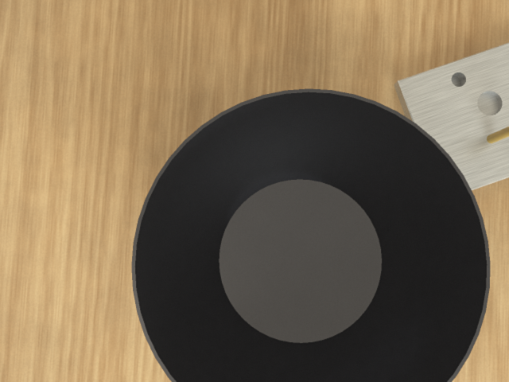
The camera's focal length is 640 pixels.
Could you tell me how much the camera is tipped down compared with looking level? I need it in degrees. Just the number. 86
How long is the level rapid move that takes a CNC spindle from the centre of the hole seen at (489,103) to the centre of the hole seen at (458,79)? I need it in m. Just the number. 0.019
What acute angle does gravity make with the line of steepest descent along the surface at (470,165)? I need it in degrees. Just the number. 90
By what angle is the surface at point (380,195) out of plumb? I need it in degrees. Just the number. 32
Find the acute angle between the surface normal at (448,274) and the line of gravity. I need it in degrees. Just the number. 66
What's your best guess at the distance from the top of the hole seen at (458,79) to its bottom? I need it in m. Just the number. 0.007
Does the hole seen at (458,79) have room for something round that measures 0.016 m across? No
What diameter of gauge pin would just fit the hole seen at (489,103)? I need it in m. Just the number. 0.012
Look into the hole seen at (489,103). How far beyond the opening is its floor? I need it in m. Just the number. 0.005
